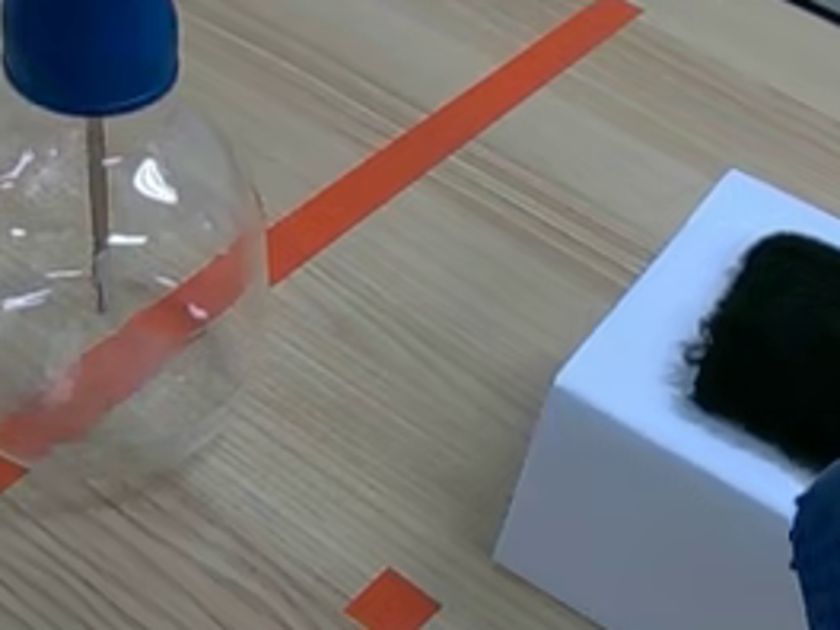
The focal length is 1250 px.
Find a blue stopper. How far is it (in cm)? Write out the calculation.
Position in the image: (87, 27)
Opposite edges: (4, 32), (176, 36)
Apparent size = sqrt((176 - 4)^2 + (36 - 32)^2) = 172 px
Physical size: about 3.7 cm
Depth = focal length * physical size / apparent size = 1250 * 3.7 / 172 = 26.9 cm
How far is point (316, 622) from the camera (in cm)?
33.5
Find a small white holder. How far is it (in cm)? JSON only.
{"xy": [647, 510], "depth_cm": 30.2}
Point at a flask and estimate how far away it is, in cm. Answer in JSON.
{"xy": [87, 233], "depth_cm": 29.3}
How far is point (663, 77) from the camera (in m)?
0.523
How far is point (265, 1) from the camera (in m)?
0.518
